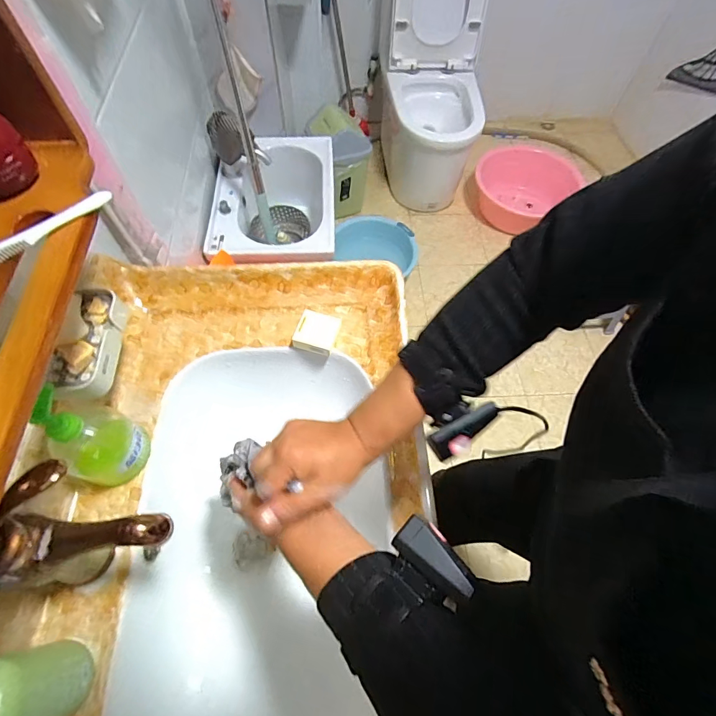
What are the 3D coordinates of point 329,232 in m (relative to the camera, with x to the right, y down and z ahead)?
(-0.087, -0.378, 1.195)

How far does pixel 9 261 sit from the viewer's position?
0.34m

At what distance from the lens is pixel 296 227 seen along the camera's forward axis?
4.631 feet

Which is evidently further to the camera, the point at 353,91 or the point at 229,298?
the point at 353,91

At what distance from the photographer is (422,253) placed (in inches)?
71.81

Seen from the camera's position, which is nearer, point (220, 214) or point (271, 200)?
point (220, 214)

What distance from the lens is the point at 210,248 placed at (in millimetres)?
1175

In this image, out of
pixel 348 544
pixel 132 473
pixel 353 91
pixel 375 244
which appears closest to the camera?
pixel 348 544

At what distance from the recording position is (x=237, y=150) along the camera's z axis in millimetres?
1259

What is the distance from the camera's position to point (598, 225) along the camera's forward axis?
269 mm

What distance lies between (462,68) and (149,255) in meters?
1.70

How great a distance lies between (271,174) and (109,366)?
1.18 metres

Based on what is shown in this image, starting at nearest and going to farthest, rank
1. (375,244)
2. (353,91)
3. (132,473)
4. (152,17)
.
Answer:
(132,473), (152,17), (375,244), (353,91)

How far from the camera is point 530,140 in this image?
2192 millimetres

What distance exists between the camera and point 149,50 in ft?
3.51

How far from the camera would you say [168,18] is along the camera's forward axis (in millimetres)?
1056

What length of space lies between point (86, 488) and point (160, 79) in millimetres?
1152

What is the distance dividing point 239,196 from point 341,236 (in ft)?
1.69

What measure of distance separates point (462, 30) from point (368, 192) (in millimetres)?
716

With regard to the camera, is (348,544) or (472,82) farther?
(472,82)

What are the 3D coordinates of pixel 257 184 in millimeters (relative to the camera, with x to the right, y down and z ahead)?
(-290, -497, 1142)

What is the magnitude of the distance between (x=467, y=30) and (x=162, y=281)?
1.72 metres

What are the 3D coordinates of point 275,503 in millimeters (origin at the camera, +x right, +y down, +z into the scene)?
(-70, 124, 340)
